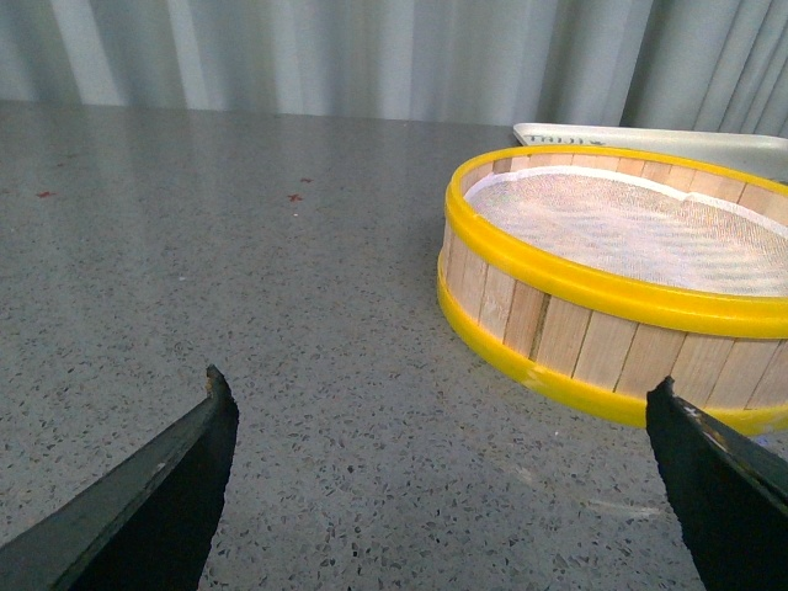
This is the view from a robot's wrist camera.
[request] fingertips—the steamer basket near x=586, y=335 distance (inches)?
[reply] 4.9 inches from the fingertips.
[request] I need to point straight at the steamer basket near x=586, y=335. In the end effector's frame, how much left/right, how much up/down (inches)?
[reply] It's 2.8 inches right and 1.8 inches down in the gripper's frame.
